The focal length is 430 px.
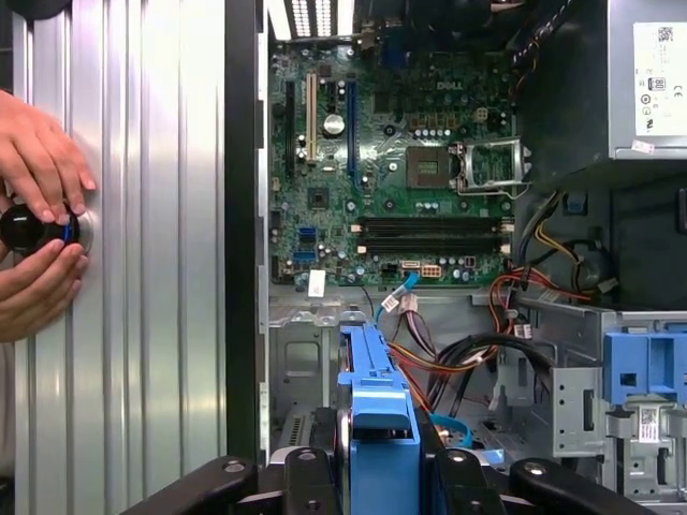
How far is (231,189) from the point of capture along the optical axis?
271 mm

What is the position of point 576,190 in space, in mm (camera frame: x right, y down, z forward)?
(236, -73, 426)

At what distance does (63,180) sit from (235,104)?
0.243 metres

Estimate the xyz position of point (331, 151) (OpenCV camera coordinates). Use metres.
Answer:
(-0.013, -0.112, 0.429)

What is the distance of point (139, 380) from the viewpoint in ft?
1.451

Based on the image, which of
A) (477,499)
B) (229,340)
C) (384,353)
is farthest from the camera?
(229,340)

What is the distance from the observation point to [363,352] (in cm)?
19.8

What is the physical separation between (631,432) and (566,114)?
0.799ft

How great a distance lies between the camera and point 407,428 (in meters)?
0.124

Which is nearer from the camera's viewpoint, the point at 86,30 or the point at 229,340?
the point at 229,340

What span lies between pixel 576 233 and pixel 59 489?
0.605 m

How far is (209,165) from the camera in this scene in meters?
0.444

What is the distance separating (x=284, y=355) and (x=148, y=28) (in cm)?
37.2

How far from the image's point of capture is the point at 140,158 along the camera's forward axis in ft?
1.449

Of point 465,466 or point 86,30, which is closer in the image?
point 465,466

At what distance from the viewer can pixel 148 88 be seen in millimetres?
441

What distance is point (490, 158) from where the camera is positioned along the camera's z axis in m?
0.433

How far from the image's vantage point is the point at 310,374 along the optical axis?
0.443 m

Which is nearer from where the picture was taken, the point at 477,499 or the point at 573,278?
the point at 477,499

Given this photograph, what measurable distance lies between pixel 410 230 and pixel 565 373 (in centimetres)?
19.6

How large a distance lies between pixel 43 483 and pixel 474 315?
483 millimetres

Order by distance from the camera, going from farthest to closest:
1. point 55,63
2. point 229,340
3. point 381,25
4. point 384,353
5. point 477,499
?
point 55,63 > point 381,25 > point 229,340 > point 384,353 > point 477,499

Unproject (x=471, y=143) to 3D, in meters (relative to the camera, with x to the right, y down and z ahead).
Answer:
(0.128, -0.120, 0.423)
